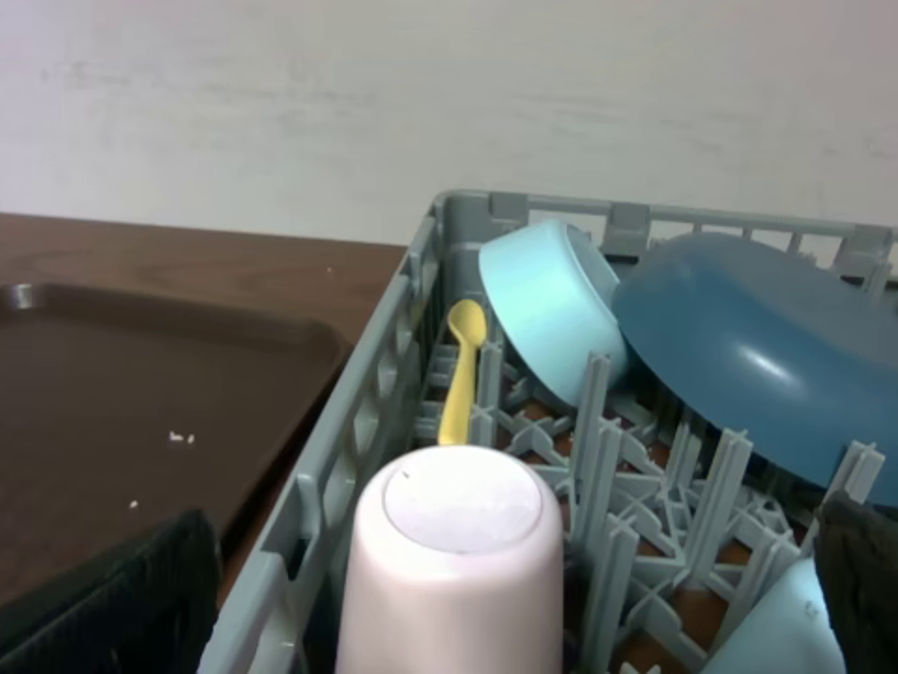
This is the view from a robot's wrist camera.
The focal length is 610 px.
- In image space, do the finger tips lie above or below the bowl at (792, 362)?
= below
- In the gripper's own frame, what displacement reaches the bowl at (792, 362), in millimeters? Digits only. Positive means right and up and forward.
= (+128, -54, +172)
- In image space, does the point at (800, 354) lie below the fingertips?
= no
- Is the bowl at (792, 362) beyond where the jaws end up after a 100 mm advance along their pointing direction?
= yes
